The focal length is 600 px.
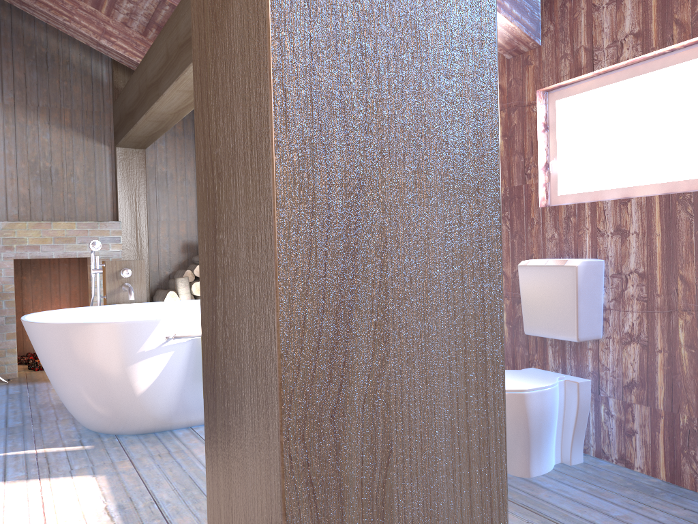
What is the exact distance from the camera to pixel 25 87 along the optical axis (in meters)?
5.24

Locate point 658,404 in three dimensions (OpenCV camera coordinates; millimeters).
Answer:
(1271, 586, 2480)

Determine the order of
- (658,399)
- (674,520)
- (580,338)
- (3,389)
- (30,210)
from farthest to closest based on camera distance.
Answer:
(30,210) > (3,389) > (580,338) > (658,399) > (674,520)

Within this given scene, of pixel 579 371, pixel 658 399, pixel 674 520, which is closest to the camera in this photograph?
pixel 674 520

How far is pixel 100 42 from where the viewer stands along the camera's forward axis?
4885mm

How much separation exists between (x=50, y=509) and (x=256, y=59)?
2.40 meters

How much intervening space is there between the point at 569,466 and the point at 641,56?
1.77 metres

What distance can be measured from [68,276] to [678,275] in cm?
594

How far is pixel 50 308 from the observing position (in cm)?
639

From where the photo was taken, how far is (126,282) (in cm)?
422

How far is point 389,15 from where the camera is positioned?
568 mm

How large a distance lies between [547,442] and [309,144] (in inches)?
93.9

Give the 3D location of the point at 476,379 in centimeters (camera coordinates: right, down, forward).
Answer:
(13, 12, 62)

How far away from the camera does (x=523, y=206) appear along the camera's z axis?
311 cm

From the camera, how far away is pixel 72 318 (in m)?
3.89

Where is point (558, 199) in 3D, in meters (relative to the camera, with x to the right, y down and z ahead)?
(1.04, -0.31, 2.99)

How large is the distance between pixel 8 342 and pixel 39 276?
58.9 inches

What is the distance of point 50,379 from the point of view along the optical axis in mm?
3268

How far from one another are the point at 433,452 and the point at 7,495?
8.39 ft

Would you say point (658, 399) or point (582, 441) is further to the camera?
point (582, 441)

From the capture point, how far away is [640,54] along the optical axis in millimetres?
2503

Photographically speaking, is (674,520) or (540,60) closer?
(674,520)
